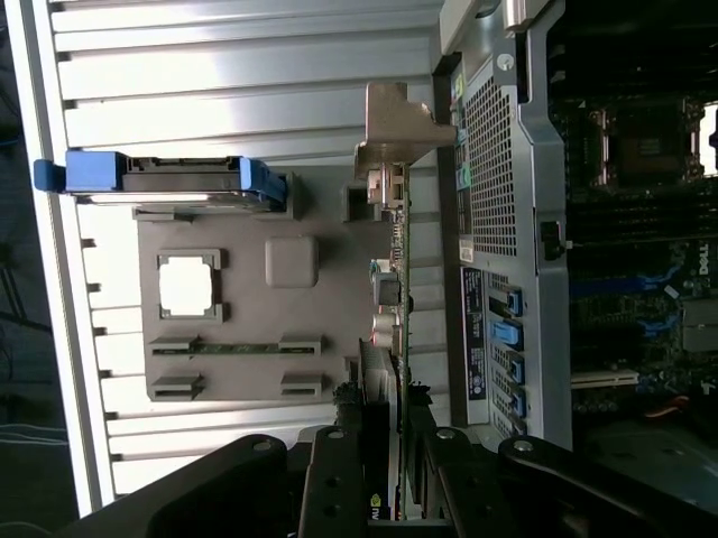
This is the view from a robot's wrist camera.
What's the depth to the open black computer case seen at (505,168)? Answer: 0.26 m
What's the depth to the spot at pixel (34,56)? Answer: 0.38 m
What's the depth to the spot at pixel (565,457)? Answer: 0.10 m
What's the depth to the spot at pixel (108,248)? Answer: 0.39 m
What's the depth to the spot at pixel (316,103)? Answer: 0.38 m
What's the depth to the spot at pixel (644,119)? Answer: 0.37 m
